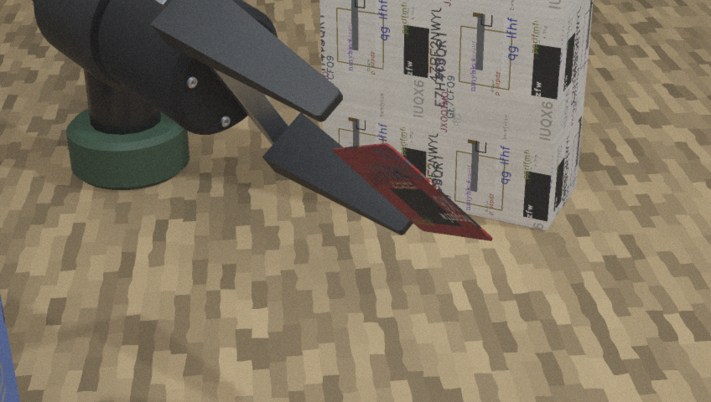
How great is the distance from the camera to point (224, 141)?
840 millimetres

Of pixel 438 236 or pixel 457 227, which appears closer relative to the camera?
pixel 457 227

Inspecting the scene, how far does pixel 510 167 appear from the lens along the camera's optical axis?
710 millimetres

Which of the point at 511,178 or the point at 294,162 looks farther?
the point at 511,178

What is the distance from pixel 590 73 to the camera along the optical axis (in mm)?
950

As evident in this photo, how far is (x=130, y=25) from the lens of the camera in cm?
51.2

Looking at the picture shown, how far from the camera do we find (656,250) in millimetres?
697

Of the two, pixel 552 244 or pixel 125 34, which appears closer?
pixel 125 34

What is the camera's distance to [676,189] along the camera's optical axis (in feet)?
2.52

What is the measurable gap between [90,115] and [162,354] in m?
0.23

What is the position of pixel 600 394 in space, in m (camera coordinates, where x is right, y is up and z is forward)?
(0.122, -0.096, 0.575)

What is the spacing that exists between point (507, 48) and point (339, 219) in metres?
0.15

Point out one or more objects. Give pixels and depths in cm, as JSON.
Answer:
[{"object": "card", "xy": [410, 191], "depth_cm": 45.3}]

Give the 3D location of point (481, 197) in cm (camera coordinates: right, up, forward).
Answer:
(8.0, 0.2, 72.9)

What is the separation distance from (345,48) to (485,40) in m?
0.09

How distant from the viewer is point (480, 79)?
69.3 cm

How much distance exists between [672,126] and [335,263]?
313 mm

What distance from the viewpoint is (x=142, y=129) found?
77.3 centimetres
